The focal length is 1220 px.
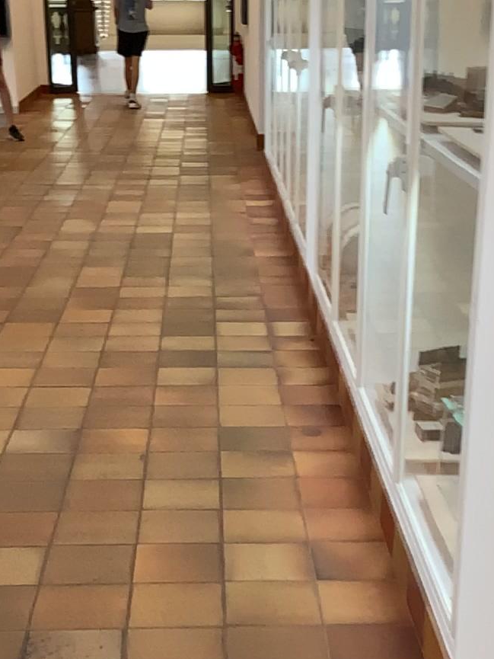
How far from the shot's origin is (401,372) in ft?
13.8

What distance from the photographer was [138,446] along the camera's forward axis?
13.9 ft

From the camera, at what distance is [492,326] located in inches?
81.7

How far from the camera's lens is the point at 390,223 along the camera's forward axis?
4364mm

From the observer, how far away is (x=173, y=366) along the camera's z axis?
16.3 feet

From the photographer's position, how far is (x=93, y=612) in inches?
124

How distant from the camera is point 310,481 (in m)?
3.97

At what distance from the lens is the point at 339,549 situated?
11.5ft
